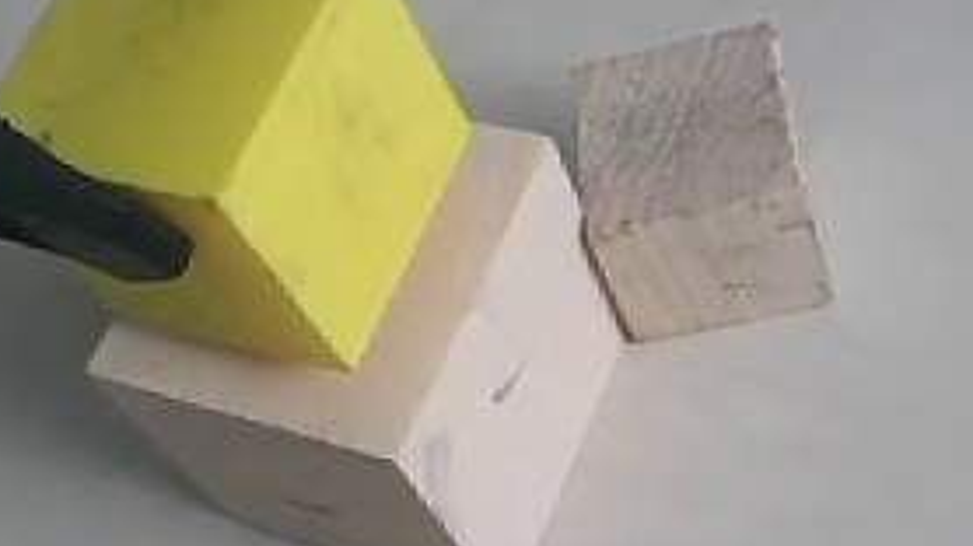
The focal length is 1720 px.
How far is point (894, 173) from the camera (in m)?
0.433
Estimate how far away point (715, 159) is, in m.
0.390
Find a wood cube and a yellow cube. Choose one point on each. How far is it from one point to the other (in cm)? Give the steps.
Wood cube: pixel (421, 460), depth ≈ 34.6 cm
Yellow cube: pixel (236, 68), depth ≈ 30.1 cm
Offset across the image ≈ 7.8 cm
Depth offset = 34.6 - 30.1 = 4.5 cm
Distance = √(offset across the image² + depth offset²) = √(7.8² + 4.5²) = 9.0 cm
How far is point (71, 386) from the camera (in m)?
0.479
